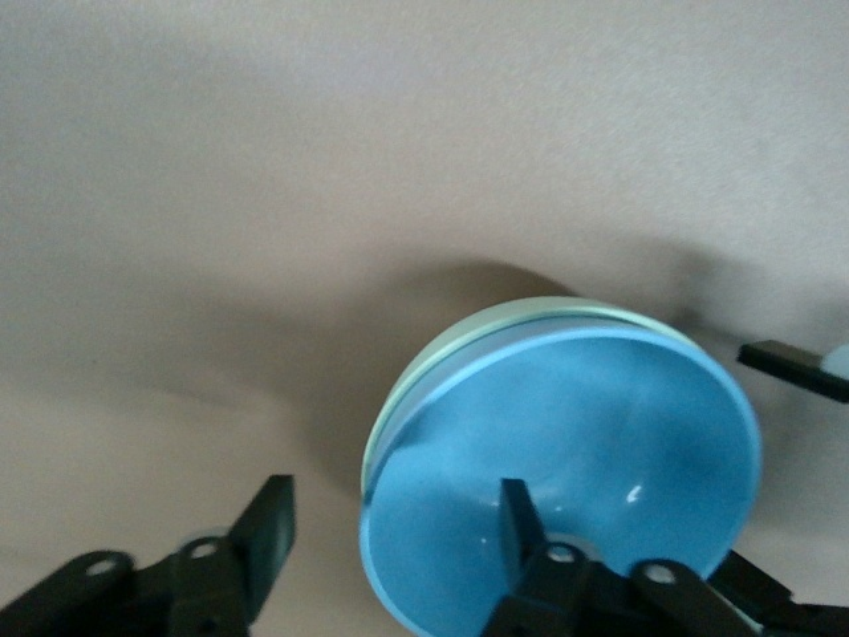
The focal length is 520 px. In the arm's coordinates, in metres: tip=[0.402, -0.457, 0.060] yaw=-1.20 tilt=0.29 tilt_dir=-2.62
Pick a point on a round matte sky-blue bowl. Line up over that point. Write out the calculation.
Round matte sky-blue bowl: at (626, 430)
Going straight down, the gripper lands at: (397, 466)
Error right in the image: about 0.092 m
Error up in the image: about 0.001 m
Image right, in the arm's axes = (cos(yaw), sin(yaw)) = (cos(-1.20), sin(-1.20)) = (0.362, -0.932)
Image up, in the arm's axes = (-sin(yaw), cos(yaw)) = (0.932, 0.362)
Move = error right * image right + error up * image up = 0.092 * (0.362, -0.932) + 0.001 * (0.932, 0.362) = (0.034, -0.085) m
New position = tip + move = (0.402, -0.457) + (0.034, -0.085) = (0.436, -0.542) m
Length of the move = sqrt(0.034^2 + (-0.085)^2) = 0.092 m
Lined up before moving (within 0.02 m)? 0.092 >= 0.02, so no
